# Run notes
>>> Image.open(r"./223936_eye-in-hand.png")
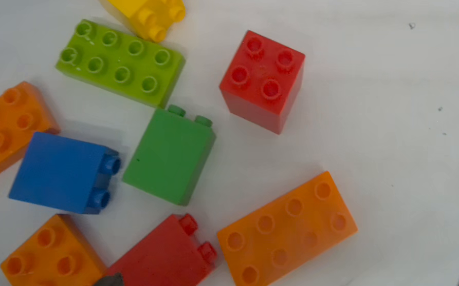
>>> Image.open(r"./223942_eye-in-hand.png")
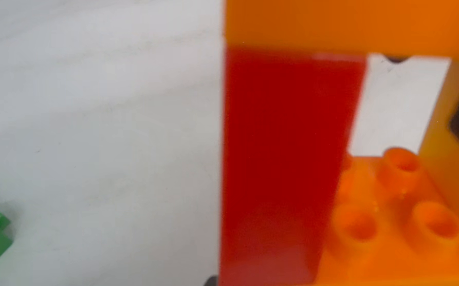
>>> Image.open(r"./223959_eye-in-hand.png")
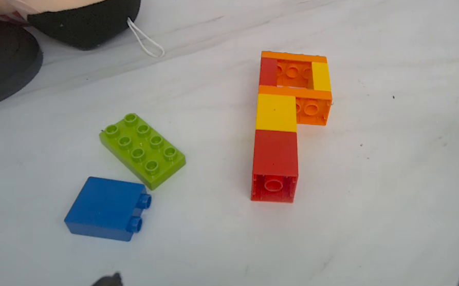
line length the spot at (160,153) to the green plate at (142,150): 13 mm
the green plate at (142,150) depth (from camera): 276 mm
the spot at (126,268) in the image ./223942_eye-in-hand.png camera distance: 153 mm
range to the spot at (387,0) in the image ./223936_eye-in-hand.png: 199 mm
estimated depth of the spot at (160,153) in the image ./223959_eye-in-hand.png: 278 mm
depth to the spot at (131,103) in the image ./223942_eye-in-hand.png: 197 mm
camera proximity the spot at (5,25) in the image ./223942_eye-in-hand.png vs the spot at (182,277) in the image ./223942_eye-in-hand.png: The spot at (182,277) in the image ./223942_eye-in-hand.png
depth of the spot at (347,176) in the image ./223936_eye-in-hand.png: 183 mm
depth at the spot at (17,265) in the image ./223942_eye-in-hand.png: 157 mm
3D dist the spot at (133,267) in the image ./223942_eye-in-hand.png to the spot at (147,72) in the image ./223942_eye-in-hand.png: 101 mm
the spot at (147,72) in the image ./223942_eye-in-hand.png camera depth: 208 mm
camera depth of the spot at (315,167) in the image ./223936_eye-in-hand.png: 186 mm
